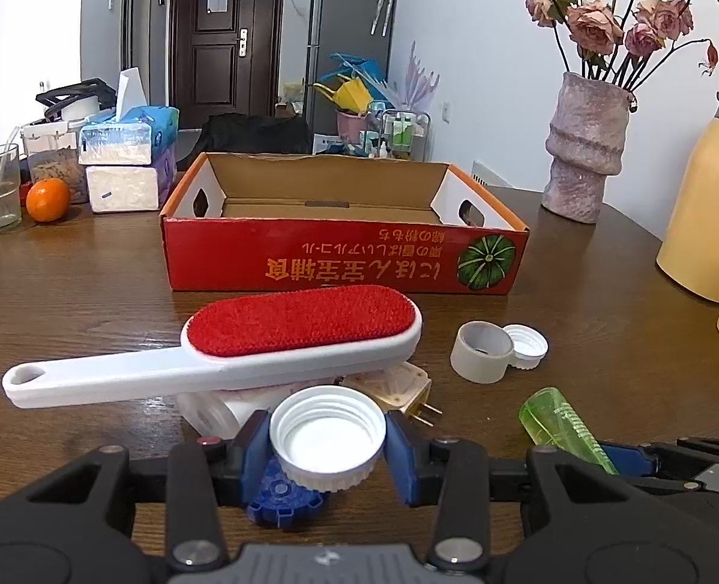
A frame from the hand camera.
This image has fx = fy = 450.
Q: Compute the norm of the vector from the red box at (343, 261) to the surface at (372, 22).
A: 2.96 m
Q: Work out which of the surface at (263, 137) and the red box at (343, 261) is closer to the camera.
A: the red box at (343, 261)
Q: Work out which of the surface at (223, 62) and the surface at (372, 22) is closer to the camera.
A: the surface at (372, 22)
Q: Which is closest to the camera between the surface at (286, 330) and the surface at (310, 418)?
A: the surface at (310, 418)
